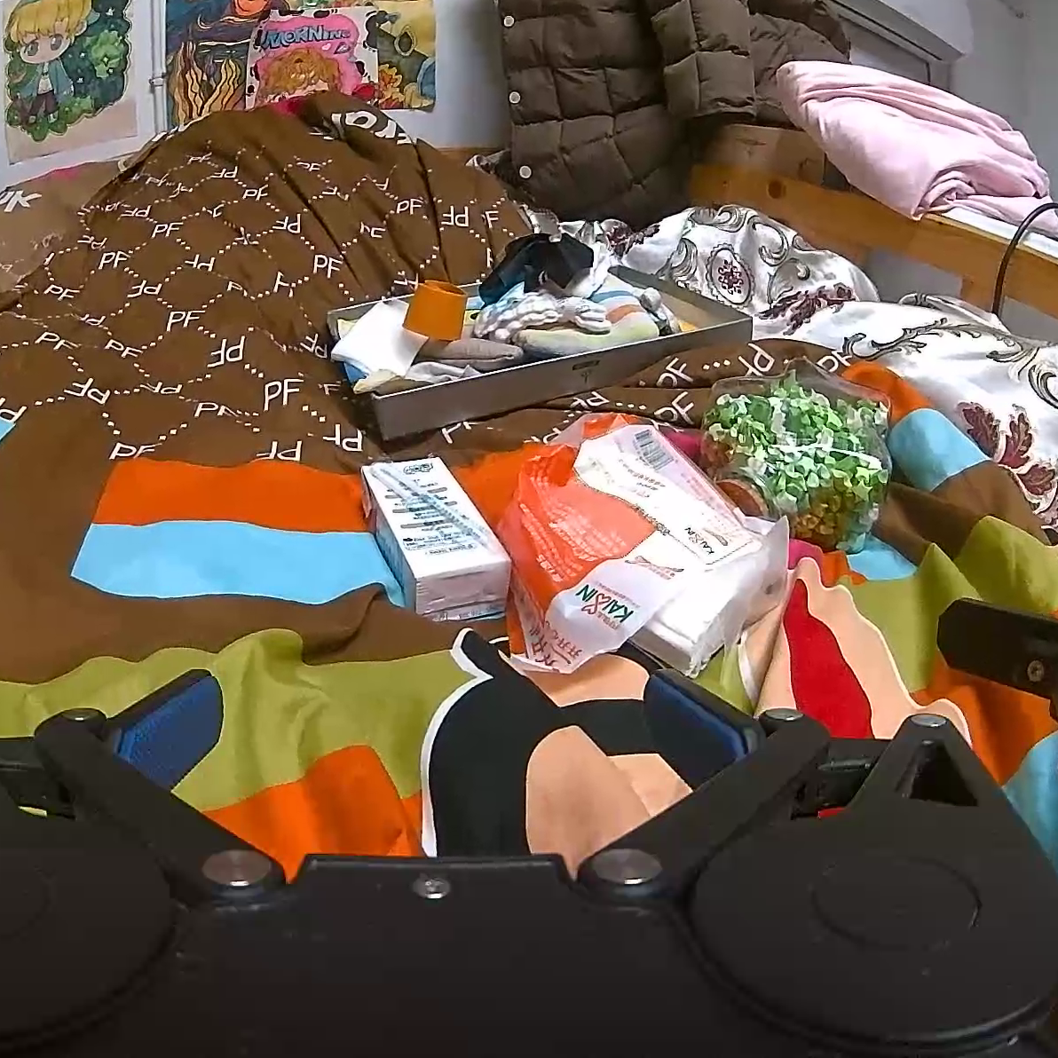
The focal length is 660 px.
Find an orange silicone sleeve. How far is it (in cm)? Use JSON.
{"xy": [437, 311], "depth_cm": 53.8}
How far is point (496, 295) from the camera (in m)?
0.58
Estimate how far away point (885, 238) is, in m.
0.55
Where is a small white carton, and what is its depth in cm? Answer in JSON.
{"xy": [435, 535], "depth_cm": 35.4}
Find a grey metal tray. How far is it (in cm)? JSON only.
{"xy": [568, 377], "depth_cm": 51.7}
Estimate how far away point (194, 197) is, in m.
0.71
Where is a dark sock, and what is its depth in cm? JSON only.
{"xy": [537, 257], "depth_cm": 54.5}
